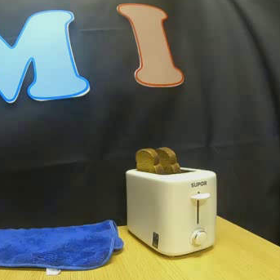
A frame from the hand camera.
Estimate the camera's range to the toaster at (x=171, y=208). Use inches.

18.0 in

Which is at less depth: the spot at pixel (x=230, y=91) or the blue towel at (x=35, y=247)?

The blue towel at (x=35, y=247)

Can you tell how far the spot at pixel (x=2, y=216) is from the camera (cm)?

58.7 cm

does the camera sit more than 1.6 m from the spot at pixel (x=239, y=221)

Nope

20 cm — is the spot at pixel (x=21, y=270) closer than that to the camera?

Nope

